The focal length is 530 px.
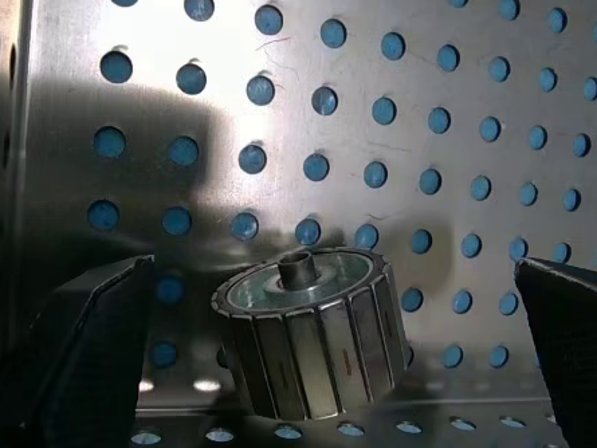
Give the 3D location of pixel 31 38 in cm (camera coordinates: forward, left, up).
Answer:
(10.1, 5.3, 3.7)

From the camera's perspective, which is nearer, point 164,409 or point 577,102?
point 164,409

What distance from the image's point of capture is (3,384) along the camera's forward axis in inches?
2.36

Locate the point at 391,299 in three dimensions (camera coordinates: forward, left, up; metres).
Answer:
(0.095, -0.017, -0.014)

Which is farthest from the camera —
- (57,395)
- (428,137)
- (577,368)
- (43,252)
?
(428,137)

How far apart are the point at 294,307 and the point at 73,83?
2.53 inches

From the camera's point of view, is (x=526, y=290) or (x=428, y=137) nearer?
(x=526, y=290)

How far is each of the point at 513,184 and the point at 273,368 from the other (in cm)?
8.8

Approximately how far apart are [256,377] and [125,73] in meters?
0.068

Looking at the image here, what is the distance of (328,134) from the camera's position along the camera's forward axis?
125mm

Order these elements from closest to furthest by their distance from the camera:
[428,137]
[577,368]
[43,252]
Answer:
[577,368] < [43,252] < [428,137]

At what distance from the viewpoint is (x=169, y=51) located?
11.1cm

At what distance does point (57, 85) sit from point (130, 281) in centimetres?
4.6

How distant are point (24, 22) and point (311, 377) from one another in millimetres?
87

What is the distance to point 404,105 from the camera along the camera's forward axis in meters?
0.130

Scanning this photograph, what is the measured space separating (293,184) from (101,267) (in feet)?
0.167

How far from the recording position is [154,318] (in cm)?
11.6

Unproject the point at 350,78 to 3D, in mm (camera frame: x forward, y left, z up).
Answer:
(125, -12, 35)

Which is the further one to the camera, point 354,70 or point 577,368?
point 354,70

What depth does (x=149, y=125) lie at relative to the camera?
111mm

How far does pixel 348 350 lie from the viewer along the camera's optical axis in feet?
0.299

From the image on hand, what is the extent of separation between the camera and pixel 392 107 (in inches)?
5.10

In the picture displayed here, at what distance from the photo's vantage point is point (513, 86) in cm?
14.0
